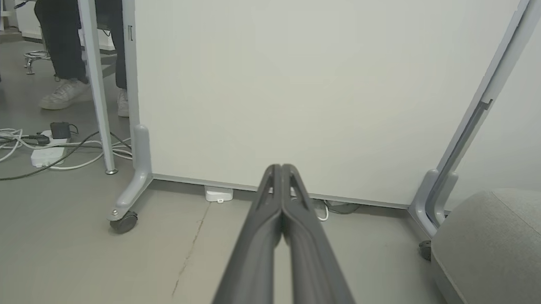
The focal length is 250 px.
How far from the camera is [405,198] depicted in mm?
884

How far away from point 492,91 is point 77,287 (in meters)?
1.208

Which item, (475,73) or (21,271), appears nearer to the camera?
(21,271)

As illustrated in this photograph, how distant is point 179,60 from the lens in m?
0.682

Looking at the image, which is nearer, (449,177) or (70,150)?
(449,177)

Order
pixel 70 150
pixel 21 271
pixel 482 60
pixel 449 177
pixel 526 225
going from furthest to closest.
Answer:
pixel 70 150 → pixel 449 177 → pixel 482 60 → pixel 21 271 → pixel 526 225

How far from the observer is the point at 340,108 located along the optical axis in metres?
0.730

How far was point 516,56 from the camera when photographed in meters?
0.642

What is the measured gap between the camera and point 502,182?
0.835 m

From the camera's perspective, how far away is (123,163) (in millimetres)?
1014

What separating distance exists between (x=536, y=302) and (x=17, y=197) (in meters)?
1.282

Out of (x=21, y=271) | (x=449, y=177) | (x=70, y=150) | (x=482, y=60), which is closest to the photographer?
(x=21, y=271)

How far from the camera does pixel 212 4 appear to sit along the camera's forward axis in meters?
0.619

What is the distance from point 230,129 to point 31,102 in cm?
142.7

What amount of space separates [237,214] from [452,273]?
62.2 cm

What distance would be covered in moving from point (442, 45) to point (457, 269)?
0.574 metres

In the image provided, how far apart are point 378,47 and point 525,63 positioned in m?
0.447

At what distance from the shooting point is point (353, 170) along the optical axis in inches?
32.71

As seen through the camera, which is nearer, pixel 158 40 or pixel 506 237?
pixel 506 237

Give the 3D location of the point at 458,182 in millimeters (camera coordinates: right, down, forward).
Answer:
(678, 109, 848)

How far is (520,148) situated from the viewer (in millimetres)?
775

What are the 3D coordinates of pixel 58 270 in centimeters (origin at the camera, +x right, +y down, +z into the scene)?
(-49.4, 27.7, 59.1)

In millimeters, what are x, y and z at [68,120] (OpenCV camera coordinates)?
(-1022, -158, 1311)
